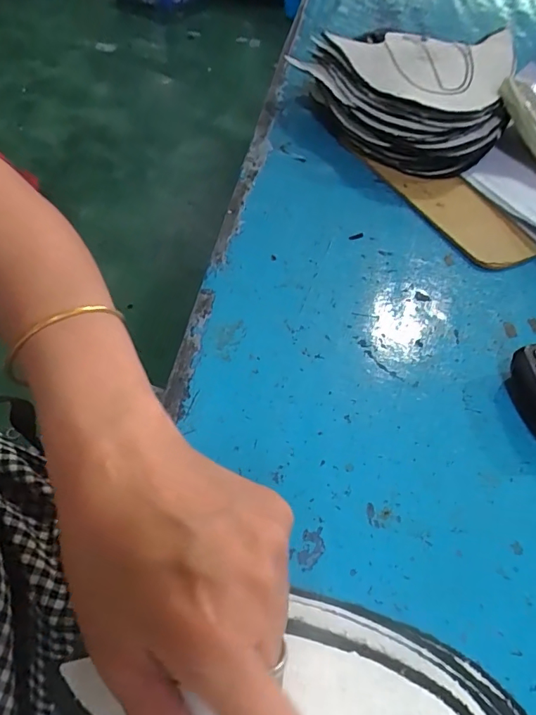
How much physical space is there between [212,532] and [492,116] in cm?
49.6

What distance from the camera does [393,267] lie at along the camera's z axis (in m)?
0.379

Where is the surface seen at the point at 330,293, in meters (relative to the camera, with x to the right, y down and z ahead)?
(0.047, -0.048, 0.352)

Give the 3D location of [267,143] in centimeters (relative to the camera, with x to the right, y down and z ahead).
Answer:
(0.0, -21.1, 46.2)

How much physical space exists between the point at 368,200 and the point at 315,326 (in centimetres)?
16.8

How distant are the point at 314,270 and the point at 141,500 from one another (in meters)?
0.247

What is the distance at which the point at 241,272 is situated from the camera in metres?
0.358

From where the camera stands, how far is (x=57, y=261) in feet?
0.781

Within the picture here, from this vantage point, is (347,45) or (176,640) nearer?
(176,640)

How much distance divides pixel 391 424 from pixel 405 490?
1.63 inches

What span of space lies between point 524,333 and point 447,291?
63mm

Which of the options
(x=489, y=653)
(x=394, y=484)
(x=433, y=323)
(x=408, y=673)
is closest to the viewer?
(x=408, y=673)

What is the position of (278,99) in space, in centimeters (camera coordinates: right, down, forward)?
(1.2, -29.8, 54.0)

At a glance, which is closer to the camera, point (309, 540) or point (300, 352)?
point (309, 540)

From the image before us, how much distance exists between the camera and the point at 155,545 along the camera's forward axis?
151 millimetres

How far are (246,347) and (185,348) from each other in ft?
0.133

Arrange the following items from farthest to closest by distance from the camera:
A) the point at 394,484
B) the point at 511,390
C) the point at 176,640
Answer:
1. the point at 511,390
2. the point at 394,484
3. the point at 176,640

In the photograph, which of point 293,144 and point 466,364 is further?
point 293,144

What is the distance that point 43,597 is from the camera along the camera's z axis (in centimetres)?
29.1

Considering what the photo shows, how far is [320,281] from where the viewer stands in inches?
14.11

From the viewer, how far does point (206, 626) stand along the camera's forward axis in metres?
0.135

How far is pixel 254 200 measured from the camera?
0.409 meters

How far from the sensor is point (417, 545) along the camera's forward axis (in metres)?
0.244
